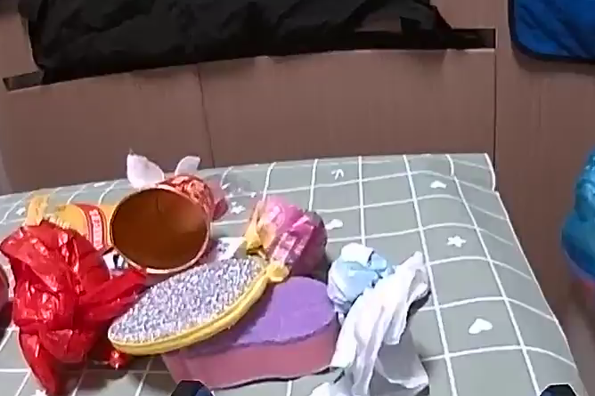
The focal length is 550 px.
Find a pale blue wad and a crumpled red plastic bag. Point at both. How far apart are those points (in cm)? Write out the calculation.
Pale blue wad: at (357, 270), depth ~ 31.1 cm
Crumpled red plastic bag: at (59, 310), depth ~ 28.3 cm
Offset in the image plane ~ 17.7 cm
Depth offset = 31.1 - 28.3 = 2.8 cm
Distance = sqrt(offset in the image plane**2 + depth offset**2) = sqrt(17.7**2 + 2.8**2) = 17.9 cm
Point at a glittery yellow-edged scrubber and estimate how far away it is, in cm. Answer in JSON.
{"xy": [192, 305], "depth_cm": 30.9}
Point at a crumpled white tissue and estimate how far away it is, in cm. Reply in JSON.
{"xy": [375, 345], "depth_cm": 27.4}
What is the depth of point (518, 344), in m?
0.327
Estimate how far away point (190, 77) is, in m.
0.787
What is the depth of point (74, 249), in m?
0.330
